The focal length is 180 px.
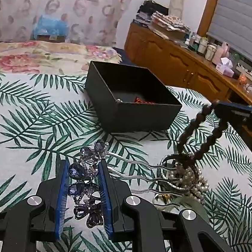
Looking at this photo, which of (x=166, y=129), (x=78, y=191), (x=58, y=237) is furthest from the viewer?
(x=166, y=129)

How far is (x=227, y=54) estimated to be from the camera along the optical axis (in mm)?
1395

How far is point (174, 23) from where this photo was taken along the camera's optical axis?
1.595 m

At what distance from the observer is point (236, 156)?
1.197 ft

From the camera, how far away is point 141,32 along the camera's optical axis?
196.6 centimetres

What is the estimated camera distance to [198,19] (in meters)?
1.727

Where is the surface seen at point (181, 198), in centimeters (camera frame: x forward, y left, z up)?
(22.8, -7.9, -9.5)

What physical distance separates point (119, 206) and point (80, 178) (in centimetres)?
4.8

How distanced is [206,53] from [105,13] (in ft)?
3.956

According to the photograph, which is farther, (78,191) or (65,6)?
(65,6)

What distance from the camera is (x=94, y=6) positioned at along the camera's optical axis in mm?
1748

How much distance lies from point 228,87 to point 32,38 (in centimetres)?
191.6

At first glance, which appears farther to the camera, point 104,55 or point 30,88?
point 104,55

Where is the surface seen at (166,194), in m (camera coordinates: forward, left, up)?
(0.224, -0.056, -0.087)

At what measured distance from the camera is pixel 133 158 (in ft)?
0.825

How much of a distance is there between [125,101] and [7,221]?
314 millimetres

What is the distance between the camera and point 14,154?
18.3 centimetres

